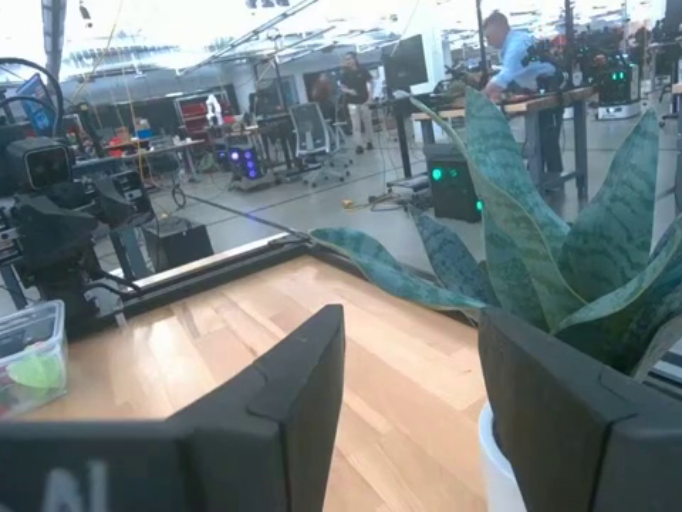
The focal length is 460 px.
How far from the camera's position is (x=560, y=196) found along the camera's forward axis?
3389mm

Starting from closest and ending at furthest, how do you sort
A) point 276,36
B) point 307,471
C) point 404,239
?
point 307,471
point 404,239
point 276,36

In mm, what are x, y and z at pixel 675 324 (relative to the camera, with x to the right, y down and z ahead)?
(112, 23, 146)

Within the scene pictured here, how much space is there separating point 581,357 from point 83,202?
2.001ft

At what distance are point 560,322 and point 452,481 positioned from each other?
6.90 inches

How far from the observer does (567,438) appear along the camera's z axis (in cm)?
6.6

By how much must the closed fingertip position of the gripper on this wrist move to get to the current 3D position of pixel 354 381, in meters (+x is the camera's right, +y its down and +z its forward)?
(-0.005, 0.101, 0.331)

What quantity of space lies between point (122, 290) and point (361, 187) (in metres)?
4.380

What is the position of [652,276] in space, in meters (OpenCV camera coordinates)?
(0.094, 0.006, 0.132)

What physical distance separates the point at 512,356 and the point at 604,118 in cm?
574.4

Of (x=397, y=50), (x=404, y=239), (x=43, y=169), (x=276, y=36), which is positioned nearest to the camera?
(x=43, y=169)

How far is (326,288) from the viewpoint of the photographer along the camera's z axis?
0.674m

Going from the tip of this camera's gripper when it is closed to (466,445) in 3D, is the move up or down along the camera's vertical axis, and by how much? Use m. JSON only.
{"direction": "down", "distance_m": 0.120}

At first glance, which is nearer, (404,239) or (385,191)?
(404,239)

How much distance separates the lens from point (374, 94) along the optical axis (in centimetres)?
519.7

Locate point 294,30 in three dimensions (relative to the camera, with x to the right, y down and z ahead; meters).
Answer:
(-0.505, -2.506, 5.155)

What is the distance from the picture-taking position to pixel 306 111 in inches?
212.50

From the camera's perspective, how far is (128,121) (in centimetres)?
541.3

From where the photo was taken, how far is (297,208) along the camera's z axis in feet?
16.074

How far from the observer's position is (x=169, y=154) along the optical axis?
555.9cm

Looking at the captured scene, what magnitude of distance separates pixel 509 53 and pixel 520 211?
3690 mm

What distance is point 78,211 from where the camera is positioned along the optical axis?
1.852ft

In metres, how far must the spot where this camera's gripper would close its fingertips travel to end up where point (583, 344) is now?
0.095

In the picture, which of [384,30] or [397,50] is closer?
[397,50]

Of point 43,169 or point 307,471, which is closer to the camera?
point 307,471

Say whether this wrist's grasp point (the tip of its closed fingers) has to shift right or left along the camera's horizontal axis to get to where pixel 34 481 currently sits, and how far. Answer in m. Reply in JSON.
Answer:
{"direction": "left", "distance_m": 0.042}

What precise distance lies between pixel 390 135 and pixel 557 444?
5246 mm
